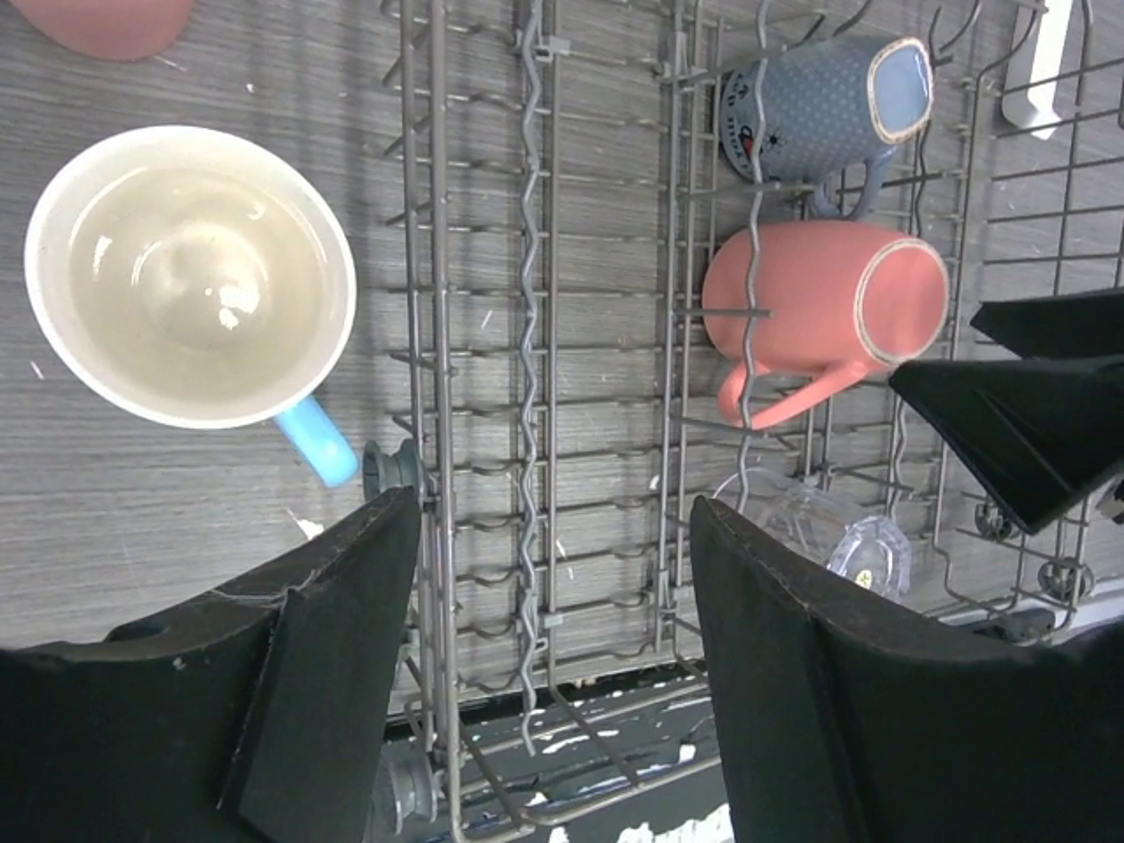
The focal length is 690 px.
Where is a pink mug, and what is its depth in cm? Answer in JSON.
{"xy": [817, 317], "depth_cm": 31.2}
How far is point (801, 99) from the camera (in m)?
0.326
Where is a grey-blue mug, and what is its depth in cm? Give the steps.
Location: (826, 109)
Edges: (718, 120), (920, 130)
Size in the image = sqrt((920 - 718)^2 + (130 - 120)^2) = 202 px
True size: about 10.0 cm
Distance from the camera = focal length * true size / size in the image = 690 * 10.0 / 202 = 34.2 cm
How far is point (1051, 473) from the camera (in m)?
0.242
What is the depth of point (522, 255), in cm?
34.0
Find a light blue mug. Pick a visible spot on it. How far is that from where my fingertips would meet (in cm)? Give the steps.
Where the fingertips would meet: pixel (551, 502), depth: about 14.9 cm
Light blue mug: pixel (190, 280), depth: about 27.0 cm
Forward = object depth - fingertip depth = 27.0 - 14.9 = 12.1 cm
Right of the fingertips: about -14.5 cm
Down from the fingertips: about -7.4 cm
Distance = sqrt(forward^2 + right^2 + down^2) = sqrt(12.1^2 + (-14.5)^2 + (-7.4)^2) = 20.3 cm
